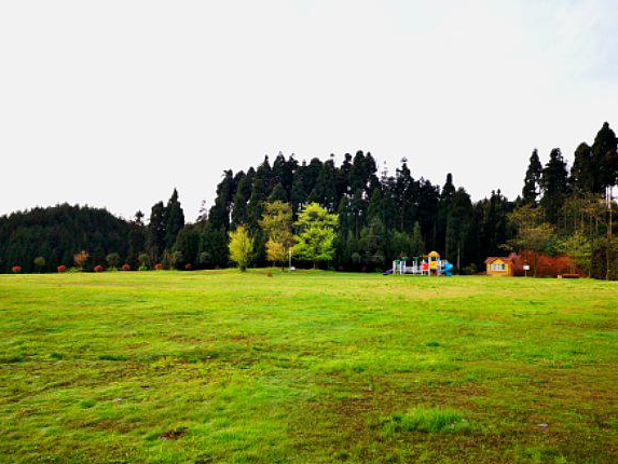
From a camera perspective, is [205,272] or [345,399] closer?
[345,399]

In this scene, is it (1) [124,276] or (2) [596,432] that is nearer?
(2) [596,432]

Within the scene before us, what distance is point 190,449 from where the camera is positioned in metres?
4.82

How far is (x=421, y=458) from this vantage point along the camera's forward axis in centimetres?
463

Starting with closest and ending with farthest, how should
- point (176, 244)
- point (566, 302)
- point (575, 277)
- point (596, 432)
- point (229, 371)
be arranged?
point (596, 432), point (229, 371), point (566, 302), point (575, 277), point (176, 244)

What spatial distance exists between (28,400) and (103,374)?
1.50m

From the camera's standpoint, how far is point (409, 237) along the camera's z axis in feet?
252

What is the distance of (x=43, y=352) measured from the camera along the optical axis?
381 inches

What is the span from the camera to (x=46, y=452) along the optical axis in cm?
477

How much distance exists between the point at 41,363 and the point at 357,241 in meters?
64.5

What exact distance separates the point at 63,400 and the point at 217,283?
92.3ft

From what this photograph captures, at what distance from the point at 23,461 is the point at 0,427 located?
4.43 ft

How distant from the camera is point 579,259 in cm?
5278

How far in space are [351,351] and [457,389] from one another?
328 cm

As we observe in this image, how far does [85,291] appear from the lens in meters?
22.5

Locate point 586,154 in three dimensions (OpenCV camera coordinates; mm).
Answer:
(49875, -13834, 70708)

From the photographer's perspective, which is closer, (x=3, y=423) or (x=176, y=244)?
(x=3, y=423)

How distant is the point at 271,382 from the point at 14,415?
13.3 feet

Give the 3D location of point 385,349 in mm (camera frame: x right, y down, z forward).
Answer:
(1985, 3044, 10185)

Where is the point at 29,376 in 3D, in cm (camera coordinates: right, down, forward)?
(-564, 291, 795)

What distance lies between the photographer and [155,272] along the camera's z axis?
193 feet

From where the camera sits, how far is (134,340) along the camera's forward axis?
11.0 m

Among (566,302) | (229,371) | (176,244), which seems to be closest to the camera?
(229,371)
